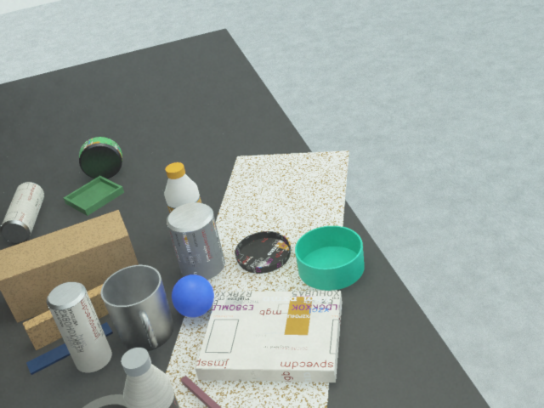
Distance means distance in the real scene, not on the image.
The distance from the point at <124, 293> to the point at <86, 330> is 10.4 cm.
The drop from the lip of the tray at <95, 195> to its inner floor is 0.9 cm.
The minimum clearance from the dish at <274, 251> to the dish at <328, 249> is 1.9 cm.
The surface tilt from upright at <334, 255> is 90 degrees.
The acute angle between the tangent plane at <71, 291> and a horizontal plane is 0 degrees.
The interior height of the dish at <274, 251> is 1.2 cm.
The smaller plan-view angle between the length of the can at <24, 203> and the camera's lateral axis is 86 degrees.
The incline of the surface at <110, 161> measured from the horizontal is 90 degrees.
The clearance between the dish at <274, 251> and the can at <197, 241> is 1.8 cm.
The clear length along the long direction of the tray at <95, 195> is 8.1 cm.
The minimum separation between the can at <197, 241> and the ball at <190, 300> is 3.1 cm.
